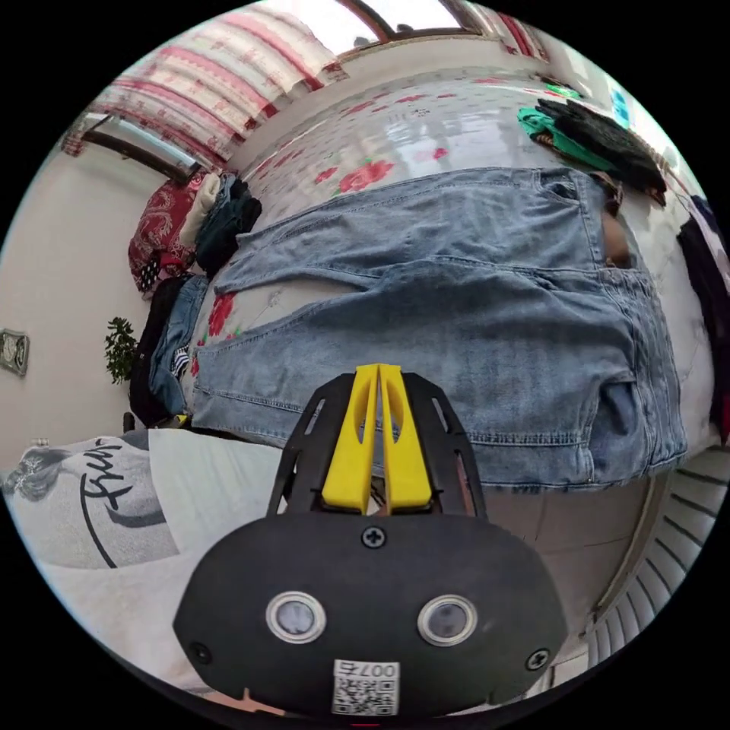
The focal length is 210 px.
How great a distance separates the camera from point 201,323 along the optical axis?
2.317 ft

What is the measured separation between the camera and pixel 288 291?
43.4 cm

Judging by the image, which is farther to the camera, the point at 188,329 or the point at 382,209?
the point at 188,329

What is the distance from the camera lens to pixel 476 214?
0.239 m

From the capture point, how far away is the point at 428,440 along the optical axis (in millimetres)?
76

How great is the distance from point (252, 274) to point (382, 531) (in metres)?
0.686

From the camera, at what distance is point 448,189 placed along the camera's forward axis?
0.273 metres

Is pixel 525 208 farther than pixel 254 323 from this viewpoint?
No

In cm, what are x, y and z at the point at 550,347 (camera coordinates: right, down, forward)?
(19.1, -2.6, 17.5)

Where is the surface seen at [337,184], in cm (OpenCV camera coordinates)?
(-8.7, -53.3, 46.4)

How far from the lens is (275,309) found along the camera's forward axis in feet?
1.450

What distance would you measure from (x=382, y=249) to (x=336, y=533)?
14.32 inches

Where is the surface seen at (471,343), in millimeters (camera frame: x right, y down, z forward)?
(115, -33, 221)

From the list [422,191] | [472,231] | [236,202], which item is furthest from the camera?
[236,202]

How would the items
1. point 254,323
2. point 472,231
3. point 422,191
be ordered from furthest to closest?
point 254,323, point 422,191, point 472,231

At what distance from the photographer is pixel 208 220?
74.5cm

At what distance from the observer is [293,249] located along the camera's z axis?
0.463 metres

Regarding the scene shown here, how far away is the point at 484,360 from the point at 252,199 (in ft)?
3.608

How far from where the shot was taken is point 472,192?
0.795 feet

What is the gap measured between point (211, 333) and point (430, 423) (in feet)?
2.626

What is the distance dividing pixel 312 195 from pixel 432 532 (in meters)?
0.763

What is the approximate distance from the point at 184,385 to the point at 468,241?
1.026 m

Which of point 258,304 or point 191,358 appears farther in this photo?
point 191,358
